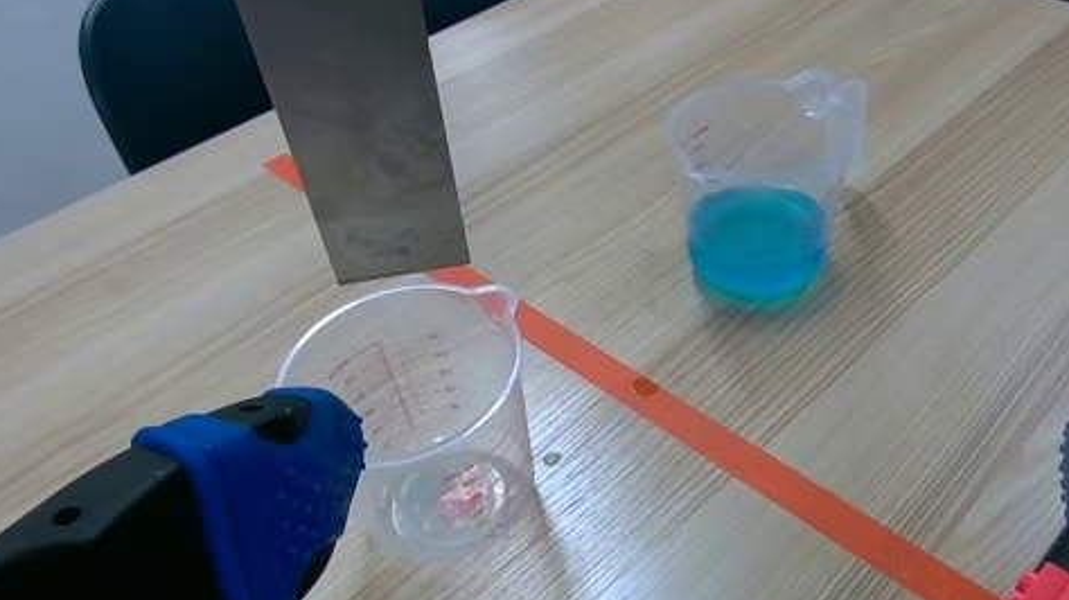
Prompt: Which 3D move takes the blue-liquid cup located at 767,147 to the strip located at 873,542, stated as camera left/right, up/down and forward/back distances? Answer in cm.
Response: Right by 2.7cm; down by 19.5cm; back by 11.9cm

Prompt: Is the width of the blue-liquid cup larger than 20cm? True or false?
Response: False

